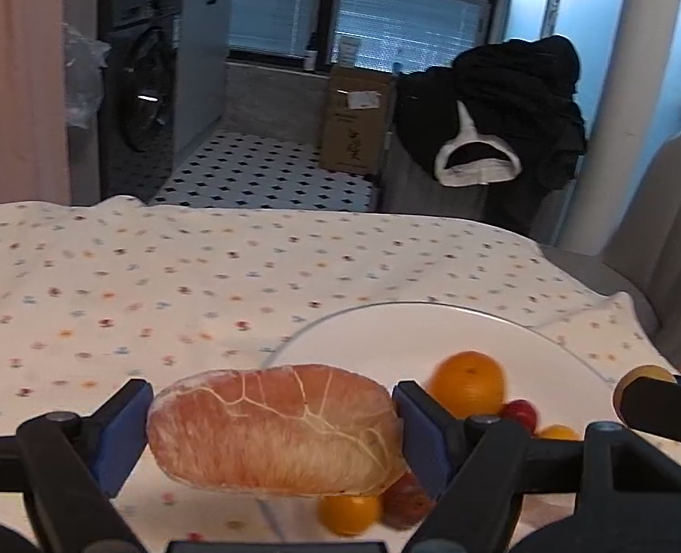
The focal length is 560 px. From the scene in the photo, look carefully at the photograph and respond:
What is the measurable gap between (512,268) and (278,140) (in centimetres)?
239.7

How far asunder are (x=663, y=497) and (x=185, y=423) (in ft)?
0.34

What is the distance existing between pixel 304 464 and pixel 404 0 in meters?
2.72

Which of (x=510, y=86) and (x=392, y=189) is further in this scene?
(x=392, y=189)

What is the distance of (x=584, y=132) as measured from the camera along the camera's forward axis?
1.12 m

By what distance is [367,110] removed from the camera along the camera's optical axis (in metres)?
2.36

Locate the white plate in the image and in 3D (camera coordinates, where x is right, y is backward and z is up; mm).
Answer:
(432,336), at (53, -317, -34)

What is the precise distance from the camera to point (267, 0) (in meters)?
2.51

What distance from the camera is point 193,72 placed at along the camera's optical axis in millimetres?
2155

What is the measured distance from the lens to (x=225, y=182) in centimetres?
222.6

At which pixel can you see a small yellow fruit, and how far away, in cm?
(351, 512), 21.4 cm

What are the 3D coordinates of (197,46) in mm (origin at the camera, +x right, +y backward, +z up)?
(-573, -2116, 953)

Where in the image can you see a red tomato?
[519, 413]

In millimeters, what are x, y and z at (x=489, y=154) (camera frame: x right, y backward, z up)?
(316, -1122, 252)

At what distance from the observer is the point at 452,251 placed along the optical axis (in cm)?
47.1

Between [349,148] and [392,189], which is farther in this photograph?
[349,148]

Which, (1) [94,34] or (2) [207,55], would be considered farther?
(2) [207,55]

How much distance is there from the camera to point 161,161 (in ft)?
6.53

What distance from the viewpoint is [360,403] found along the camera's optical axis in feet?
0.43

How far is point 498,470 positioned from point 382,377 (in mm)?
219

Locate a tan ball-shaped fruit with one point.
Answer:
[654, 371]
